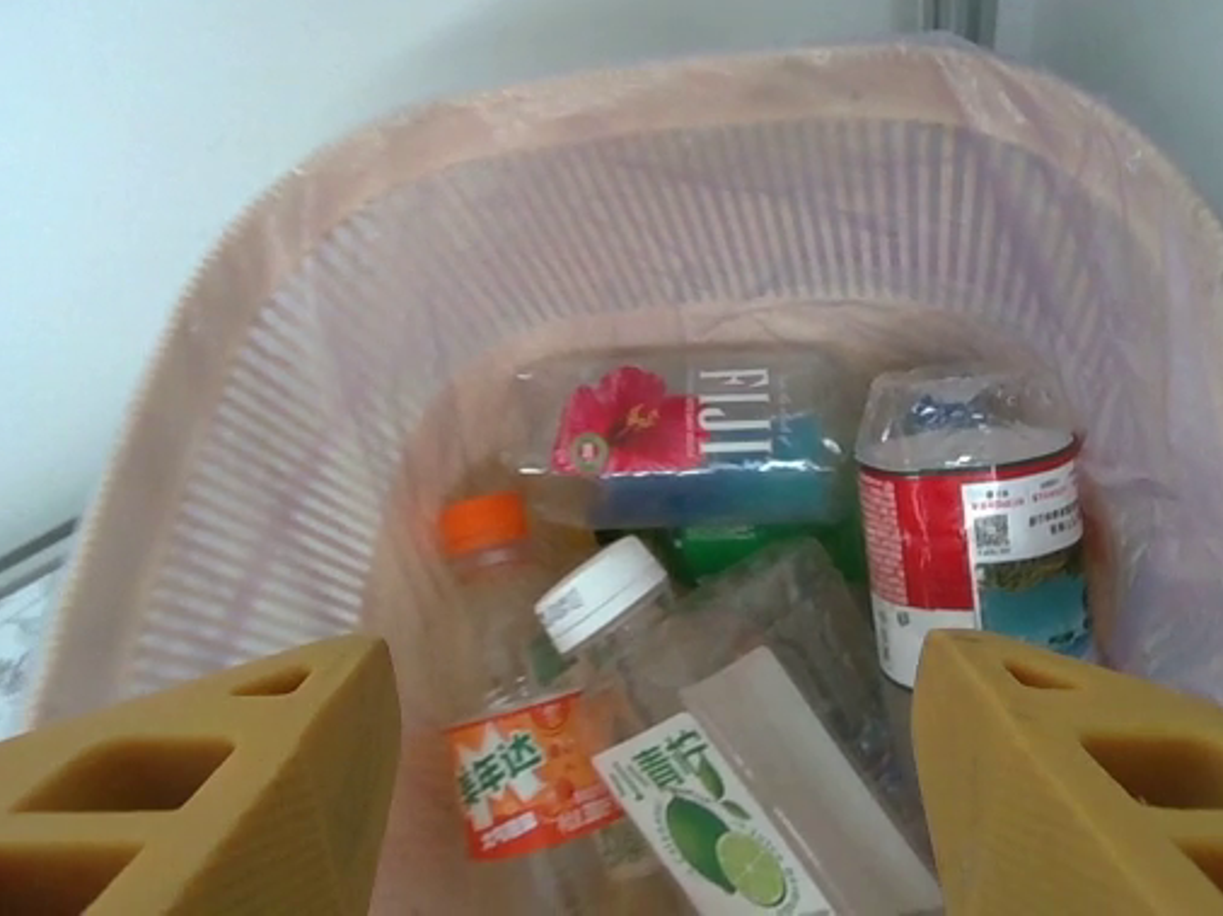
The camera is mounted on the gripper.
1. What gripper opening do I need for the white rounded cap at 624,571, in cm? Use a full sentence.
The physical width of the white rounded cap at 624,571 comes out to 2cm.
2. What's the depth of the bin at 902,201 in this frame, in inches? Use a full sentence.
The z-distance from the camera to the bin at 902,201 is 10in.
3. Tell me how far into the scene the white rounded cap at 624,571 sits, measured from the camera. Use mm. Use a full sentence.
The camera is separated from the white rounded cap at 624,571 by 286mm.
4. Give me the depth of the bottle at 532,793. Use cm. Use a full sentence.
Looking through the camera, the bottle at 532,793 is about 29cm away.
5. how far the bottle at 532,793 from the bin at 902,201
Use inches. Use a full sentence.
A string stretched from the bottle at 532,793 to the bin at 902,201 would measure 8in.
